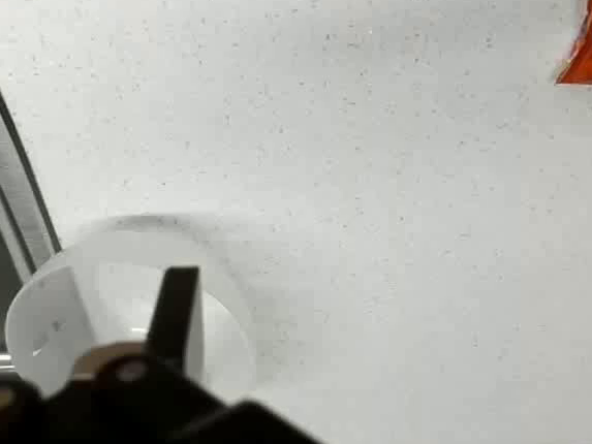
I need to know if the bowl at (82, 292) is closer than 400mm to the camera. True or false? False.
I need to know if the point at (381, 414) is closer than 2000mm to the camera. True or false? True.
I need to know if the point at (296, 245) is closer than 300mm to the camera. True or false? False.
